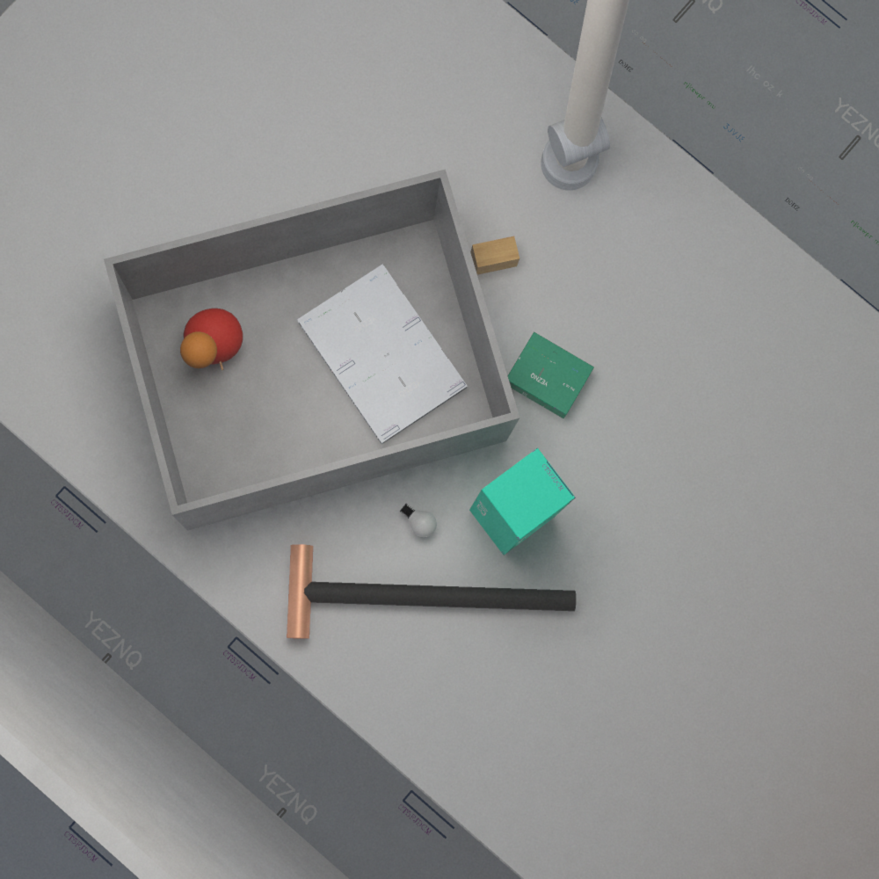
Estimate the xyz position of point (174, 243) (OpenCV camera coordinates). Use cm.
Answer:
(-29.9, -22.1, 184.5)

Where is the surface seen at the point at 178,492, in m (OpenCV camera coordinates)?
(-0.298, 0.061, 1.876)

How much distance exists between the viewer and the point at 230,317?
1.95 metres

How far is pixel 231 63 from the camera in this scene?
6.755ft

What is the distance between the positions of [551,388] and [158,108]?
1.980 ft

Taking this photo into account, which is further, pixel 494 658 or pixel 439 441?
pixel 494 658

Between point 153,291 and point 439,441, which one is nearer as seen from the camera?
point 439,441

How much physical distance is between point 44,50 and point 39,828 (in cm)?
133.4

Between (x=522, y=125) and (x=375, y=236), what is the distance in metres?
0.24

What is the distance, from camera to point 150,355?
78.46 inches

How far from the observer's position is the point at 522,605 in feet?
6.39

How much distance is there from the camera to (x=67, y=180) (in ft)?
6.64

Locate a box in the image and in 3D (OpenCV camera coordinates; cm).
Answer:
[548,374], at (13.3, -7.8, 198.8)

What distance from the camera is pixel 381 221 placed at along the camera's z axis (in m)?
1.98

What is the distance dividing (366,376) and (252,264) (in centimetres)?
19.7

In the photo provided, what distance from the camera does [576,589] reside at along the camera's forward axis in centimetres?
197.7

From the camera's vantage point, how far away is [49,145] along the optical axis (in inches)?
79.95

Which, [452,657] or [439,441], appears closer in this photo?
[439,441]
